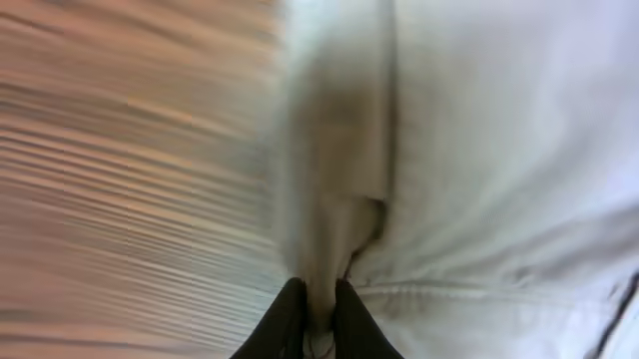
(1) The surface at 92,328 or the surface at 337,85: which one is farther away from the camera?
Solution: The surface at 92,328
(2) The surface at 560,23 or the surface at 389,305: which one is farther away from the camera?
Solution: The surface at 389,305
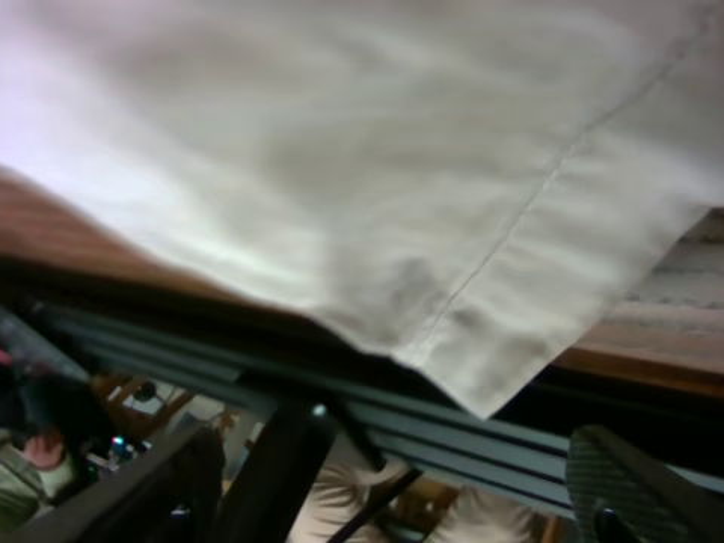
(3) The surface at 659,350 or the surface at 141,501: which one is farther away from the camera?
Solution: The surface at 659,350
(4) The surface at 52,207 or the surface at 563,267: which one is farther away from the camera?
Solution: The surface at 52,207
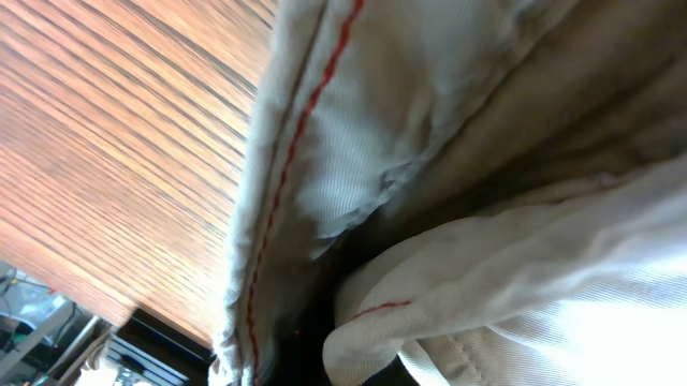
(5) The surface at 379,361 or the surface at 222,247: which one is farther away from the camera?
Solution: The surface at 222,247
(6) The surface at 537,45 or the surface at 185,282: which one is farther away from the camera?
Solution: The surface at 185,282
